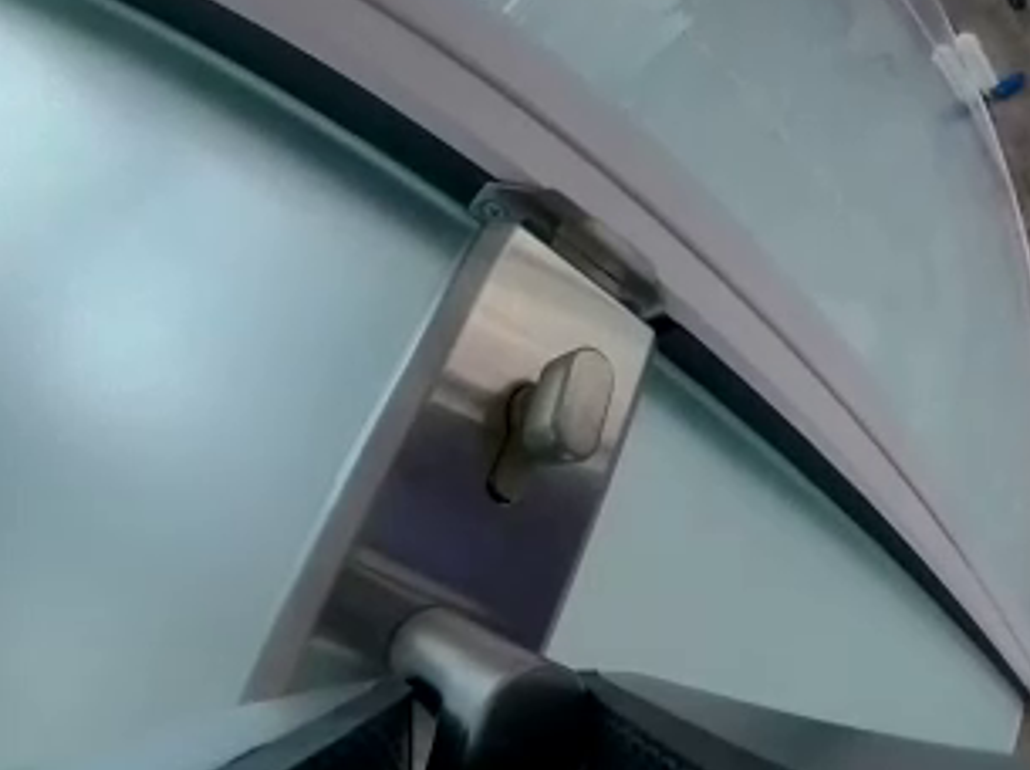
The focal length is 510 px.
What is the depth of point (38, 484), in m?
0.132
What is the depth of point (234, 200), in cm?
16.4
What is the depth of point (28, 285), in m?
0.134
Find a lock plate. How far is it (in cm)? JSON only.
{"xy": [454, 477], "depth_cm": 12.1}
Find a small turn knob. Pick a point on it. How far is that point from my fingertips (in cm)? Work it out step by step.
Where the fingertips would meet: pixel (511, 663), depth ≈ 11.0 cm
Small turn knob: pixel (558, 403), depth ≈ 12.1 cm
Forward = object depth - fingertip depth = 12.1 - 11.0 = 1.1 cm
Right of the fingertips ≈ 1.2 cm
Down from the fingertips ≈ -5.9 cm
Straight-line distance = sqrt(forward^2 + right^2 + down^2) = sqrt(1.1^2 + 1.2^2 + (-5.9)^2) = 6.1 cm
